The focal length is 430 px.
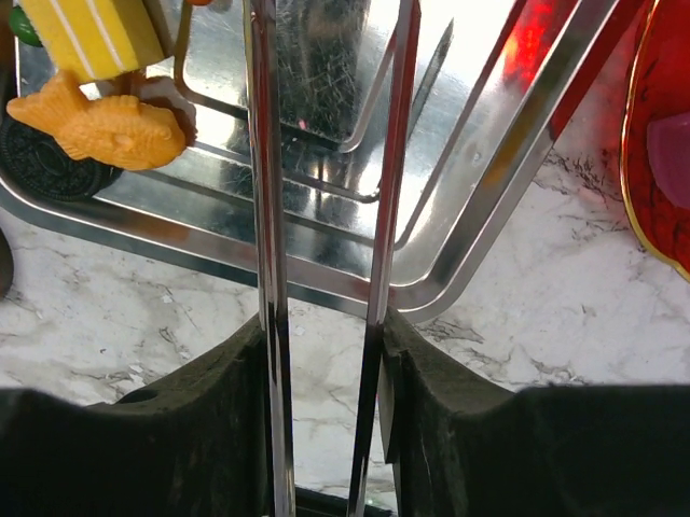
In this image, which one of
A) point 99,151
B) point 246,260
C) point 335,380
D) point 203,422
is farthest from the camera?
point 335,380

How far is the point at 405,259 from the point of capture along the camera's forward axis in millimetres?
241

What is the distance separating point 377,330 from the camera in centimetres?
12.1

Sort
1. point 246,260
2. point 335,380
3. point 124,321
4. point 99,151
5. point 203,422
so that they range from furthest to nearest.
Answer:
point 335,380 > point 124,321 > point 246,260 > point 99,151 > point 203,422

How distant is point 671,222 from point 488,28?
0.452ft

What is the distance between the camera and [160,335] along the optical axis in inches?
10.62

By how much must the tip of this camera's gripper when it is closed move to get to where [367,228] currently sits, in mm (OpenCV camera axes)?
(18, -35, 81)

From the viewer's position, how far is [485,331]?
271mm

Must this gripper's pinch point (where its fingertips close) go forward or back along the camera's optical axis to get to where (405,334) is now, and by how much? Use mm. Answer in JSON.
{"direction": "back", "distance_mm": 38}

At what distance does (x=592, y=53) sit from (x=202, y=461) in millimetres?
211

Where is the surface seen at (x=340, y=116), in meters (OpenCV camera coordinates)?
(-0.003, -0.068, 0.200)

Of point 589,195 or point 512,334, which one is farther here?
point 512,334

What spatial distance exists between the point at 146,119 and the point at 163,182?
4.5cm

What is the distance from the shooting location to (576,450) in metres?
0.03

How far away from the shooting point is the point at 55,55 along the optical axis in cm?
15.7

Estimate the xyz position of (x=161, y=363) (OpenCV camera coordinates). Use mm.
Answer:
(-124, 69, 283)

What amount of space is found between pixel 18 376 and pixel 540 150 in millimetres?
355

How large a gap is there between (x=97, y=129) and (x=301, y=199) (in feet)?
0.31

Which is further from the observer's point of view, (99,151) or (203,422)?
(99,151)

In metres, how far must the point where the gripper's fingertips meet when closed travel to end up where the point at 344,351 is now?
0.14

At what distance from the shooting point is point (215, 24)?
0.18m

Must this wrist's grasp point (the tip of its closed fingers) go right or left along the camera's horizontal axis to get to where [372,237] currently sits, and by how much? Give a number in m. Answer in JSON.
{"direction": "right", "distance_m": 0.021}

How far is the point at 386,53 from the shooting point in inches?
7.30

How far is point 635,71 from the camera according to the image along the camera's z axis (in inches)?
6.23

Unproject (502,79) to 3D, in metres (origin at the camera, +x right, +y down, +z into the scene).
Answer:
(0.071, -0.083, 0.192)

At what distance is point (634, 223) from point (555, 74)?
0.07m

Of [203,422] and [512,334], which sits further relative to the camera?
[512,334]
